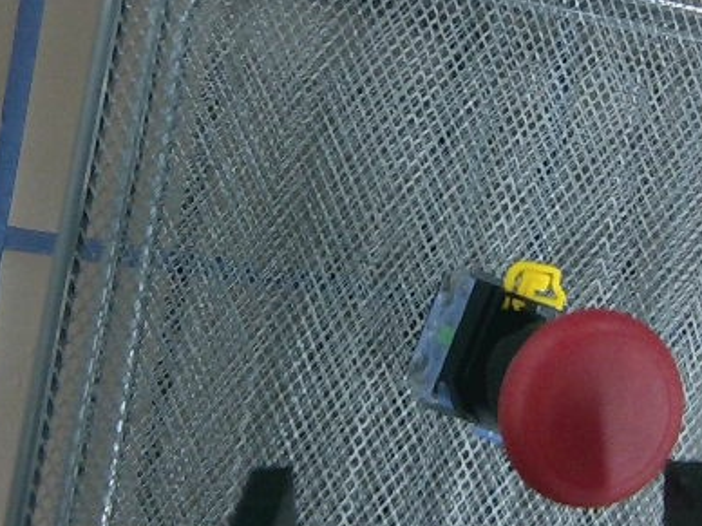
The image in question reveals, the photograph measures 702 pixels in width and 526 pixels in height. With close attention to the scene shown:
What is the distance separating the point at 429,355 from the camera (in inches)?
8.76

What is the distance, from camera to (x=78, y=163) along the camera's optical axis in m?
0.213

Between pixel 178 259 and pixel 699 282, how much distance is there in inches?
8.90

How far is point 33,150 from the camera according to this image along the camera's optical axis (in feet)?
1.203

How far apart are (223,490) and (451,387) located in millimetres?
200

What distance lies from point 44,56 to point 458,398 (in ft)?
0.834

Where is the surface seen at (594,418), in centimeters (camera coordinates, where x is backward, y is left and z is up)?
(-16.2, -4.7, -3.0)

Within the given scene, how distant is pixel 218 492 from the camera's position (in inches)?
14.83

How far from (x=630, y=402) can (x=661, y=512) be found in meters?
0.235

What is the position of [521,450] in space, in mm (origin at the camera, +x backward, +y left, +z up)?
(-162, -33, -36)

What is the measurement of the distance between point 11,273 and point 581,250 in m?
0.244

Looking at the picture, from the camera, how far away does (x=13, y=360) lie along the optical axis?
37.3 centimetres

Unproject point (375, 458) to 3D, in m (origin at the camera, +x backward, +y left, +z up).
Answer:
(-0.370, -0.011, -0.084)

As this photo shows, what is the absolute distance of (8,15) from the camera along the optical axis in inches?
14.21

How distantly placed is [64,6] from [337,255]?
15.9cm

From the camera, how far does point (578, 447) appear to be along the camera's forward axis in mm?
162

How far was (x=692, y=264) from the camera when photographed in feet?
1.165

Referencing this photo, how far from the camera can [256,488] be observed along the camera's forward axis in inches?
5.82
